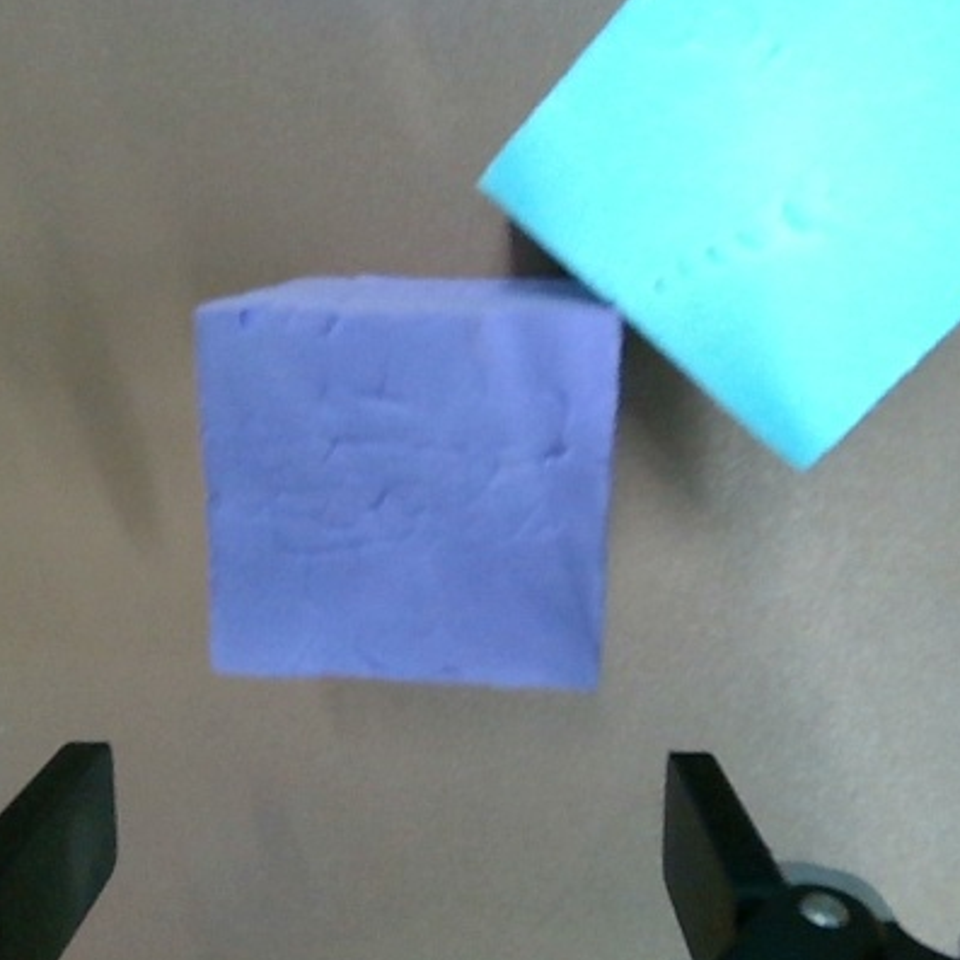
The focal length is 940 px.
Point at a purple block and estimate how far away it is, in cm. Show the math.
Position in the image: (400, 489)
Endpoints: (203, 470), (609, 488)
Size in the image = √((609 - 203)² + (488 - 470)²) = 406 px
Real size ≈ 6.1 cm
Distance from the camera = focal length × real size / size in the image = 940 × 6.1 / 406 = 14.1 cm
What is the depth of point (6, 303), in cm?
20.4
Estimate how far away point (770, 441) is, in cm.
13.1
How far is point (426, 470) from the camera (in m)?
0.138
